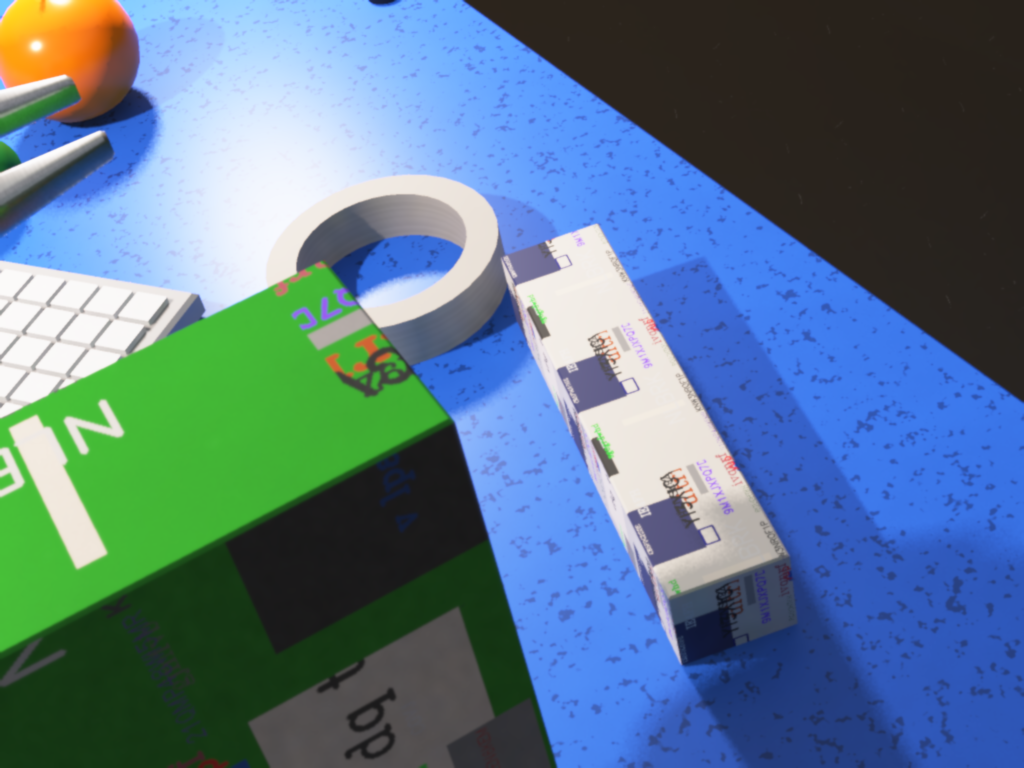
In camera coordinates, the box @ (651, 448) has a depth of 617 millimeters.
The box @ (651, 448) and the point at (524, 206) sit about 209 millimeters from each other.
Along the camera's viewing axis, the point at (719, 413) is 676 millimeters out.
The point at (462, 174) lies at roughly 820 millimeters from the camera.
